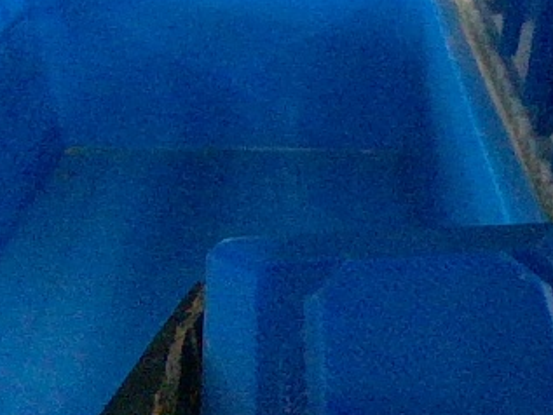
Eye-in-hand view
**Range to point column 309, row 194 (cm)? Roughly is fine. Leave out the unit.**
54

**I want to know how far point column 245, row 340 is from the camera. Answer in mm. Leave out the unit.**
78

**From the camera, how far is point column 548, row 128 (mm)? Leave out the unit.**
569

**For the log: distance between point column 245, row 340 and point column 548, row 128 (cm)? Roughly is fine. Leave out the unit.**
55

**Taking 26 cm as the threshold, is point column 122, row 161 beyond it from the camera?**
yes

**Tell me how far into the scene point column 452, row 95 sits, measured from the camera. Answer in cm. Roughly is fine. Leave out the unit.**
39

